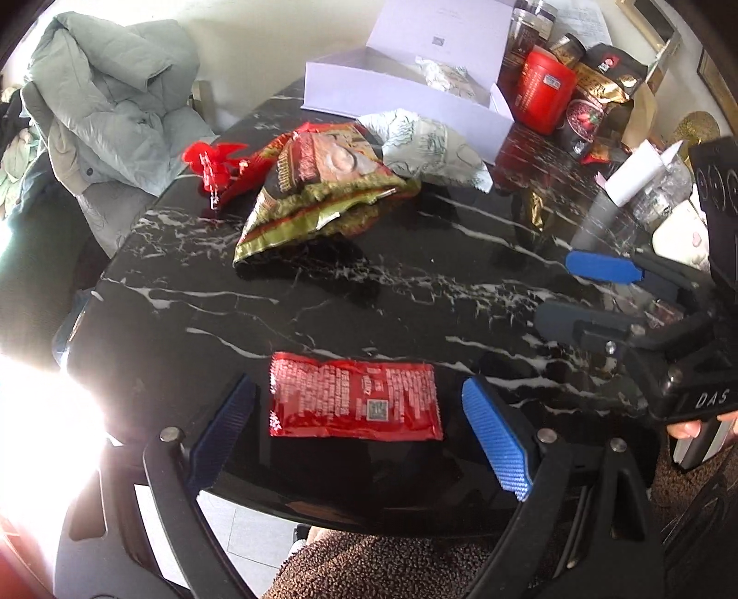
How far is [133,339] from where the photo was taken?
11.7 centimetres

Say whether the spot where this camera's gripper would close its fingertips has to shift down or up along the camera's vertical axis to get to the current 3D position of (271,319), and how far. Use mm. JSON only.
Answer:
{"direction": "up", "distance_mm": 23}

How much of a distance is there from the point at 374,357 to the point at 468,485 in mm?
81

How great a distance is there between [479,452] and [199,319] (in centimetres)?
15.7

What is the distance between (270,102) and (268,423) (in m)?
0.35

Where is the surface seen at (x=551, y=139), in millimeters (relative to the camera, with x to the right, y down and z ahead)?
(369, -301, 391)

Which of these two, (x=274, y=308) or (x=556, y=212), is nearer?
(x=274, y=308)

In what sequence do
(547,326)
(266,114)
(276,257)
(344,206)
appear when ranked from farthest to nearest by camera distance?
(266,114)
(276,257)
(344,206)
(547,326)

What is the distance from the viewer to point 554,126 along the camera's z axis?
14.65 inches

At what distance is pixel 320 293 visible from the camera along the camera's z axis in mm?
148

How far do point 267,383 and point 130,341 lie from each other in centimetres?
8.5

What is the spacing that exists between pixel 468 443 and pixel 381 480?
0.05 m

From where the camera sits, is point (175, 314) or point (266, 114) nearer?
point (175, 314)

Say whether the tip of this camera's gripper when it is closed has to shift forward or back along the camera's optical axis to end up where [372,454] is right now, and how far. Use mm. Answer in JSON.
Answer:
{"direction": "back", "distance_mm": 21}

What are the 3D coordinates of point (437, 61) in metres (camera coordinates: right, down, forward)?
(0.126, -0.380, 0.332)

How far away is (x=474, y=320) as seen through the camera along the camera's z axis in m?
0.15

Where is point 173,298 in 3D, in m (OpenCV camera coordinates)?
(-0.105, 0.002, 0.134)

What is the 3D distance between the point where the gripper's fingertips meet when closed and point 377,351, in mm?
12

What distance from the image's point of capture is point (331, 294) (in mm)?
149

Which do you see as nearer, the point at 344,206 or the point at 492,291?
the point at 344,206

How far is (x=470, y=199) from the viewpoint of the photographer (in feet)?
0.70

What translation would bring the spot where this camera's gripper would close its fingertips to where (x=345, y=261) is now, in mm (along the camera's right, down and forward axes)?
(-8, -54, 31)

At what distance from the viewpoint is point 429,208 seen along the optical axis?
7.82 inches

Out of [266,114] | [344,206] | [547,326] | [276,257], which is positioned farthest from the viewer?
[266,114]

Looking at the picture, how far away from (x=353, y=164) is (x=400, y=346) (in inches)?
3.61

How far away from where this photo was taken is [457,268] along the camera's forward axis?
171mm

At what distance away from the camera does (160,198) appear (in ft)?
0.57
